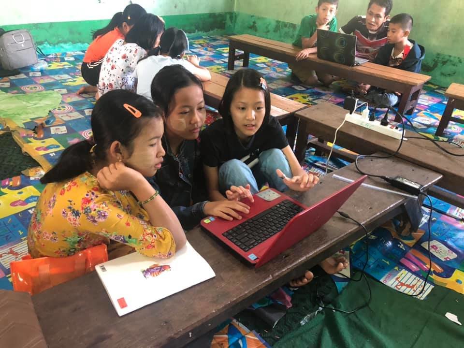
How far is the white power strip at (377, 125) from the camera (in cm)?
185.4
